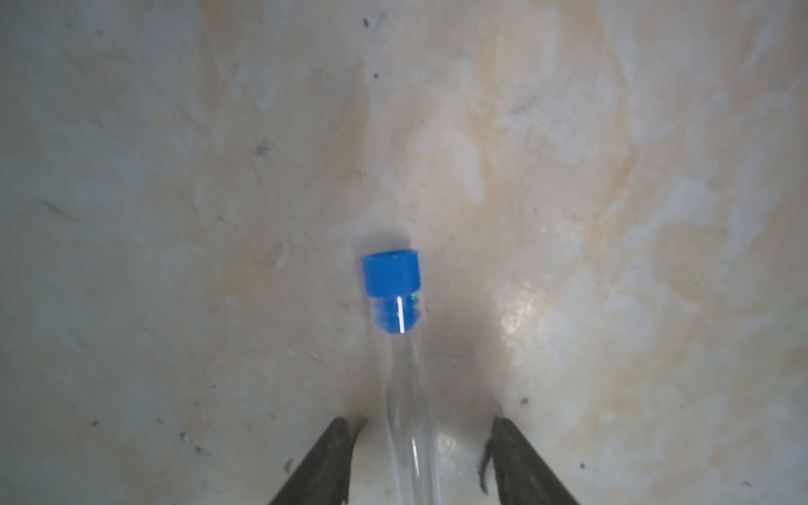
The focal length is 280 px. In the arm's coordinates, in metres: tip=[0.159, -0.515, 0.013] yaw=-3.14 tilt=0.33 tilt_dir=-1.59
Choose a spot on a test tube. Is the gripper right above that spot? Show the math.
Test tube: pixel (404, 393)
Spot straight below the gripper: (413, 427)
Offset right in the picture ≈ -0.003 m
Offset up in the picture ≈ 0.013 m
Picture right, in the arm's axes = (cos(yaw), sin(yaw)) = (cos(-3.14), sin(-3.14)) = (-1.000, -0.002)
Picture up, in the arm's axes = (-sin(yaw), cos(yaw)) = (0.002, -1.000)
Move = offset right * picture right + offset up * picture up = -0.003 * (-1.000, -0.002) + 0.013 * (0.002, -1.000) = (0.003, -0.013) m
Target = tip + move = (0.159, -0.515) + (0.003, -0.013) = (0.162, -0.528) m
Distance to move = sqrt(0.003^2 + (-0.013)^2) = 0.013 m
Lined up (within 0.02 m)? 0.013 < 0.02, so yes
